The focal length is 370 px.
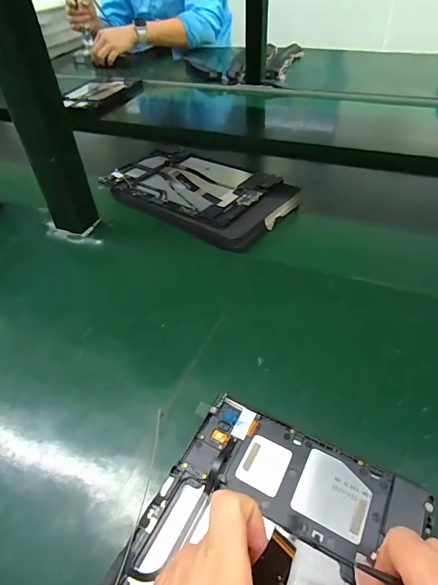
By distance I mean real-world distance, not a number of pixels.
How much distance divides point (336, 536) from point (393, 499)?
42mm

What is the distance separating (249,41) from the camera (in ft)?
2.866

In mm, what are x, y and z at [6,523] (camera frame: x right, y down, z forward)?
(-145, 157, 252)

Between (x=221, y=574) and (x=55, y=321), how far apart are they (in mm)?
303

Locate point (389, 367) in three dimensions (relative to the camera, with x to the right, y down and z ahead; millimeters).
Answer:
(145, 64, 315)

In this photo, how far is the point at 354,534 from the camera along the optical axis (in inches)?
8.37

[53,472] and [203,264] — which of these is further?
[203,264]

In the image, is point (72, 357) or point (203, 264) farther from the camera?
point (203, 264)

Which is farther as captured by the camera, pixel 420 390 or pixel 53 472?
pixel 420 390

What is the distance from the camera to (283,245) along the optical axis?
474 mm

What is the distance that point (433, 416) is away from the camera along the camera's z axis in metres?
0.285

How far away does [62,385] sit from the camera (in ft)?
1.068

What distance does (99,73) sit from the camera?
122.5 cm

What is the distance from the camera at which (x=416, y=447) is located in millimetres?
268

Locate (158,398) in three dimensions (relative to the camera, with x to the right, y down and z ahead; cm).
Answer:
(-5.1, 8.9, 30.8)

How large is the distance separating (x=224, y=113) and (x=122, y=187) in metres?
1.065

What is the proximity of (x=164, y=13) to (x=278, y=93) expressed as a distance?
0.739 metres

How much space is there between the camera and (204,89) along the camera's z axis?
997 millimetres

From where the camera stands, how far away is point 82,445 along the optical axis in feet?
0.935

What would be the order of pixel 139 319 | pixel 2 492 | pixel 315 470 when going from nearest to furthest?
pixel 315 470 → pixel 2 492 → pixel 139 319

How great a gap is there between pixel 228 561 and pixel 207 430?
10.9 centimetres

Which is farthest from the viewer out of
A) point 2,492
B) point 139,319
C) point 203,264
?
point 203,264

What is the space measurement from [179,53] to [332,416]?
1424 millimetres
